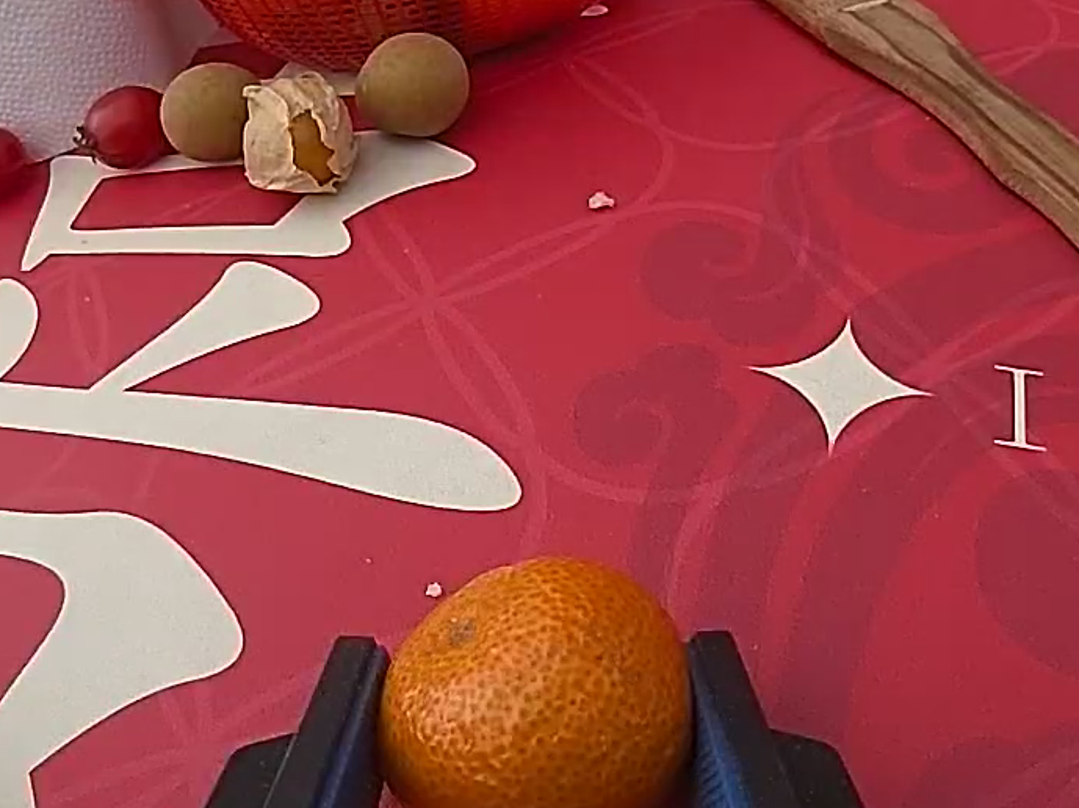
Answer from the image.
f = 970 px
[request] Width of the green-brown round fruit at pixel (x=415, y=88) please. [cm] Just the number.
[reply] 2.5
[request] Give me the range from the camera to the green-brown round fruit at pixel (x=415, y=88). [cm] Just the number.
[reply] 20.8
